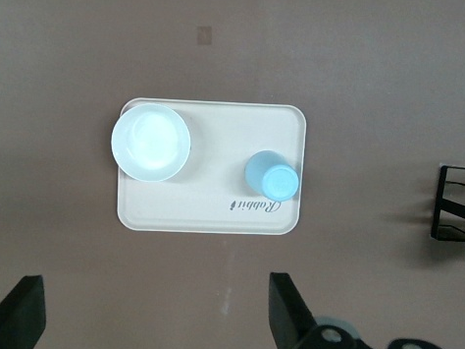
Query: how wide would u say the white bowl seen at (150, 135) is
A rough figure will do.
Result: About 0.12 m, judging by the image.
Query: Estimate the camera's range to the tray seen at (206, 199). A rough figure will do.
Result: 0.64 m, roughly.
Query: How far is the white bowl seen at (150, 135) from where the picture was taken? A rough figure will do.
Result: Approximately 0.61 m.
